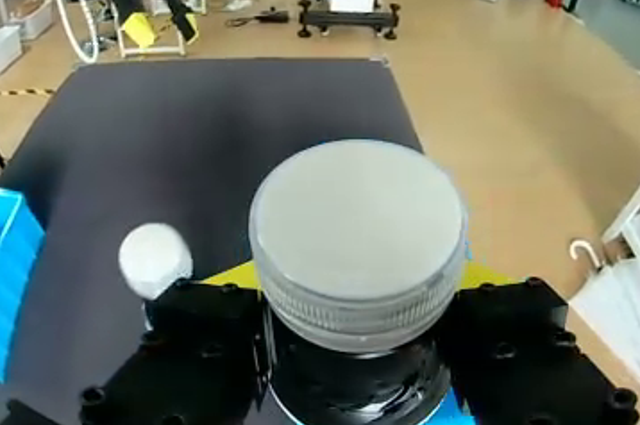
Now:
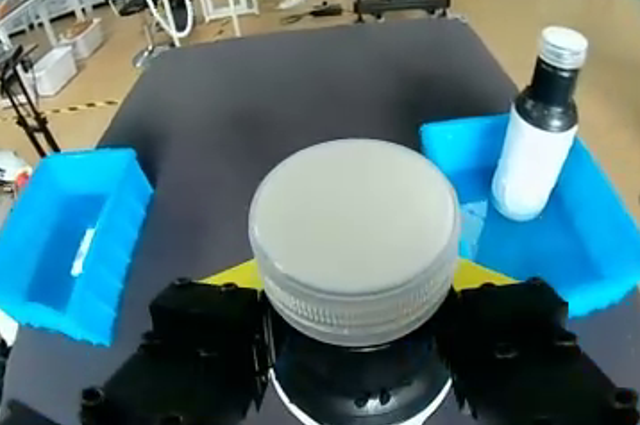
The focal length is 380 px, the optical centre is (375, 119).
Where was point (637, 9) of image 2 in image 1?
[590, 45]
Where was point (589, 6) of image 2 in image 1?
[541, 36]
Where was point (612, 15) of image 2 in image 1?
[564, 48]
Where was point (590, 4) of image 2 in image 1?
[543, 35]
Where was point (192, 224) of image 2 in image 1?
[74, 271]
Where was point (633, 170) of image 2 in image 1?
[565, 214]
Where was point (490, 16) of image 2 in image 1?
[437, 40]
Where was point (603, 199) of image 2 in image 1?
hidden
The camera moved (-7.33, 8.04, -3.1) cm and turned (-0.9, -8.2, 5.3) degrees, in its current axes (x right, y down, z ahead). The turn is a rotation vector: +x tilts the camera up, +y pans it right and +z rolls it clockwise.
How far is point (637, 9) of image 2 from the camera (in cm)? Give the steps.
In image 1: (590, 45)
Lens distortion: too large to triangulate
Depth by eye ≈ 282.4 cm
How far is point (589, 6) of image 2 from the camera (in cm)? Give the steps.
In image 1: (541, 36)
Lens distortion: too large to triangulate
Depth by eye ≈ 281.8 cm
